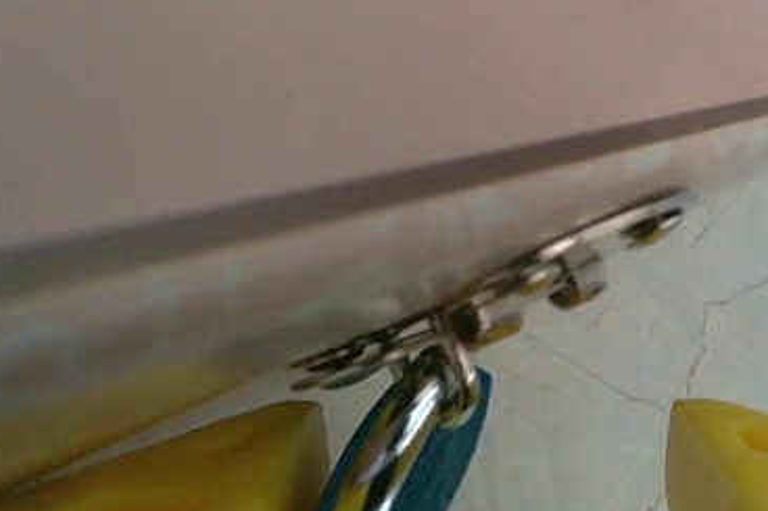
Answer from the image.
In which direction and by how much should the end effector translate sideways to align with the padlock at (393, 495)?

Left 1 cm

